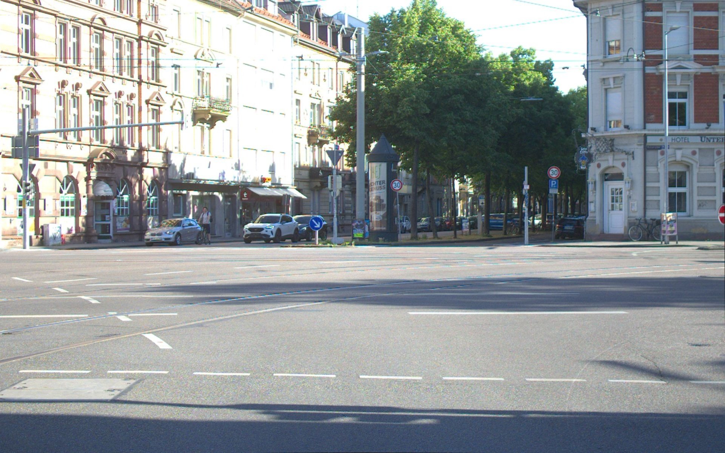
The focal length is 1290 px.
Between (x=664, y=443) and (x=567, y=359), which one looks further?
(x=567, y=359)

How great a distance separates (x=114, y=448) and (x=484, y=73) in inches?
2456

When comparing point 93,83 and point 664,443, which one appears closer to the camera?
point 664,443

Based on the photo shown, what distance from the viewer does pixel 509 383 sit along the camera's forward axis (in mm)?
10757

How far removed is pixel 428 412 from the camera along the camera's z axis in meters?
9.22

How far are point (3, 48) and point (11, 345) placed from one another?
48.6m

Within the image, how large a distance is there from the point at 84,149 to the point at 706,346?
182 feet

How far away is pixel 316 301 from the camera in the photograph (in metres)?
18.9

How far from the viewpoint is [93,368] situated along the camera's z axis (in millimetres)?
11155

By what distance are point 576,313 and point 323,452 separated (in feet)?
32.8

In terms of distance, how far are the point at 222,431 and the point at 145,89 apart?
216ft

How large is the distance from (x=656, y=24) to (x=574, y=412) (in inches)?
1985

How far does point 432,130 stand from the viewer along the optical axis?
67.9m

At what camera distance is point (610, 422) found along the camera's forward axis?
8980 mm

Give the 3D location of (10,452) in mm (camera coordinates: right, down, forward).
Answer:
(-2034, 1333, 7515)

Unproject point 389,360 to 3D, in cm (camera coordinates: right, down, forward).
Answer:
(28, 129, 1210)

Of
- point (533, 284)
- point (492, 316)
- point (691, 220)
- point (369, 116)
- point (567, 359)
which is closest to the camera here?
point (567, 359)

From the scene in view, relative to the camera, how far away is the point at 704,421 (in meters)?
9.08

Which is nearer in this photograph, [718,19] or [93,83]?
[718,19]

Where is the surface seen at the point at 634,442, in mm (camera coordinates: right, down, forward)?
(1752, 1395, 8251)

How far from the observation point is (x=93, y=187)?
2642 inches

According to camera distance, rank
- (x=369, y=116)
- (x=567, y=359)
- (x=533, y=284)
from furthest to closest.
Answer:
(x=369, y=116), (x=533, y=284), (x=567, y=359)

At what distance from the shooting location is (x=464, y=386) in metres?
10.6
